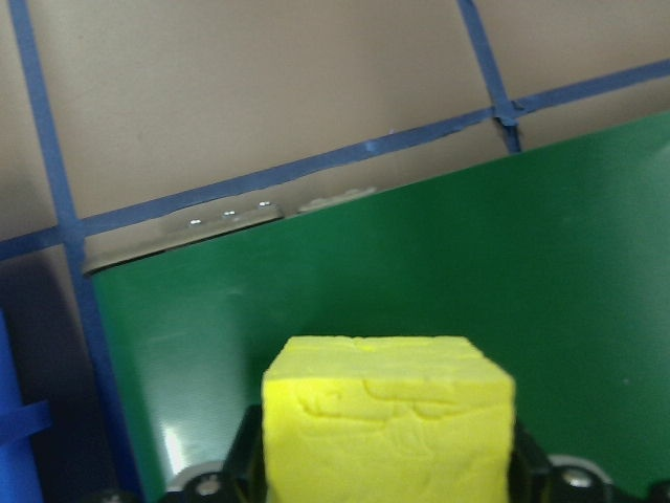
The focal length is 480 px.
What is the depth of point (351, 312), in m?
0.187
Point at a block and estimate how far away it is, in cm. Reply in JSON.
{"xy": [388, 420], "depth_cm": 12.6}
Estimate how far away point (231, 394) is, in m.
0.182
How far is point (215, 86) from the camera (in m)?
0.262
